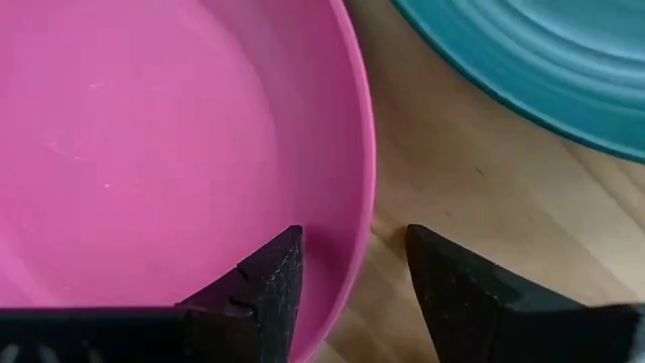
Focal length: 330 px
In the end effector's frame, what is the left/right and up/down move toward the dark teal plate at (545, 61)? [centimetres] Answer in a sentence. The move is 4.6 cm to the right and 5.5 cm up.
